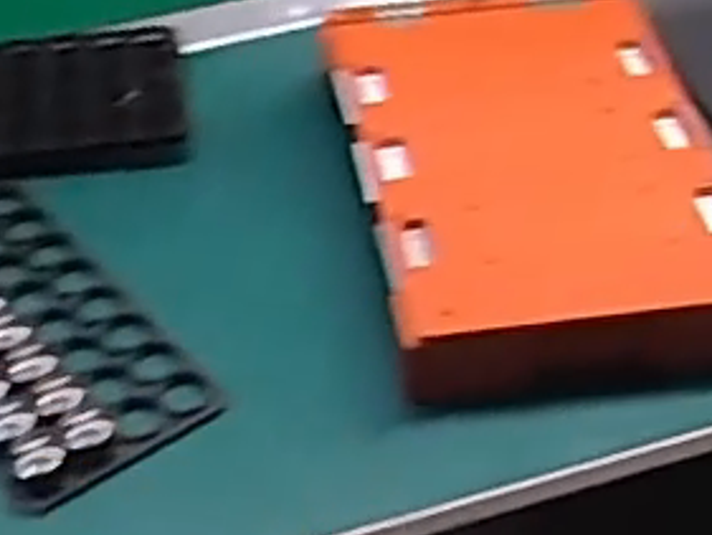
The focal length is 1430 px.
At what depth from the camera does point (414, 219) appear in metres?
0.63

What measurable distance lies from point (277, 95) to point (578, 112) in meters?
0.17

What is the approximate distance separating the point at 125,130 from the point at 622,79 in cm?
24.5

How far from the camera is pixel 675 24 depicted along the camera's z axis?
0.76 meters

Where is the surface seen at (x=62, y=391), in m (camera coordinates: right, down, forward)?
(-0.123, 0.052, 0.594)

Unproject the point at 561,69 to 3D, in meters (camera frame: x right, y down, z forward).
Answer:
(0.099, -0.095, 0.700)

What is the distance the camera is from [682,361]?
0.60 metres

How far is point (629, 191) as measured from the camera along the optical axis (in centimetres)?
64.3

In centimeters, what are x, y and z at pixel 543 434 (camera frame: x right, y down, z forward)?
(7.9, 7.1, 60.7)

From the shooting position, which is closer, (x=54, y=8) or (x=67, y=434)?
(x=67, y=434)

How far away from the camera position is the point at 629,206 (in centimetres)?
63.7

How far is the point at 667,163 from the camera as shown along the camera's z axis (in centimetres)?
65.2

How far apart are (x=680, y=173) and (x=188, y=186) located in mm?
240

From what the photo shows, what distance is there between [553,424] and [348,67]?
0.22 m

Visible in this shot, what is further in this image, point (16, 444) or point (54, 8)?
point (54, 8)

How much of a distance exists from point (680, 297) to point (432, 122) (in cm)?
14.9

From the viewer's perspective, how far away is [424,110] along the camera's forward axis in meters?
0.68

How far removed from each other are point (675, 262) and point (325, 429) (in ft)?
0.54

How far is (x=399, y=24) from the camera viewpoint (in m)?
0.73

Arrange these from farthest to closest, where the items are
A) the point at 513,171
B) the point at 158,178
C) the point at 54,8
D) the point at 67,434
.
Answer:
the point at 54,8 > the point at 158,178 > the point at 513,171 > the point at 67,434

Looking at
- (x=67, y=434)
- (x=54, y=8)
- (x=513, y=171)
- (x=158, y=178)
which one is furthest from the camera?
(x=54, y=8)

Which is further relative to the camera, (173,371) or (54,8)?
(54,8)

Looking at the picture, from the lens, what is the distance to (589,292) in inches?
23.48
